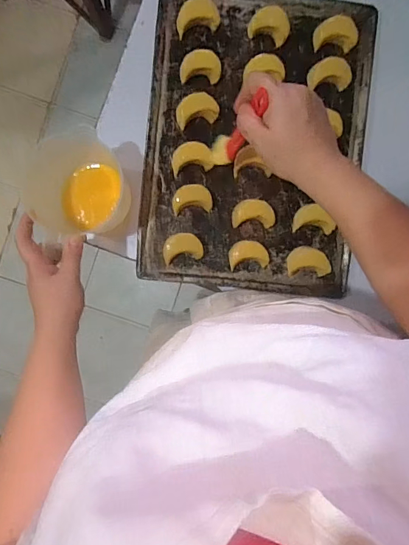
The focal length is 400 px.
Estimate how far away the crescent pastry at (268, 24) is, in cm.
59.8
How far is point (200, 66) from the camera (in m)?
0.582
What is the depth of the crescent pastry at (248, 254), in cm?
61.4
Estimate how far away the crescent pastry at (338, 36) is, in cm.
60.8
